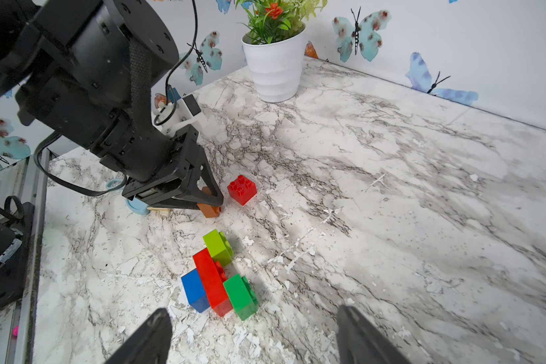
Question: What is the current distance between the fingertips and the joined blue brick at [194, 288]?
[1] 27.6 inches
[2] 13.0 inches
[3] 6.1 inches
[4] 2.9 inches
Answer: [3] 6.1 inches

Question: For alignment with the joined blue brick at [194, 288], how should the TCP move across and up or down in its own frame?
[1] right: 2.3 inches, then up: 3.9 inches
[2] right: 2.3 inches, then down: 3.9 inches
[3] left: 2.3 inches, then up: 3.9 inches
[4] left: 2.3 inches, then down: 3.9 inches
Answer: [4] left: 2.3 inches, then down: 3.9 inches

